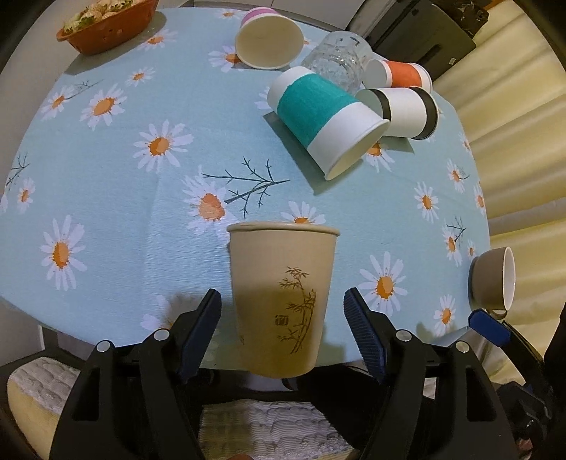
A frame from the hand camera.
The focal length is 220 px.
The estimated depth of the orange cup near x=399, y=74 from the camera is 20 centimeters.
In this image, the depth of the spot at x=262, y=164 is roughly 18 centimeters.
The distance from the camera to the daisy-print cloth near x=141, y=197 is 15 centimeters.
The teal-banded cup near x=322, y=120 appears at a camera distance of 14 centimeters.
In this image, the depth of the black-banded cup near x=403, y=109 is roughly 18 centimeters.
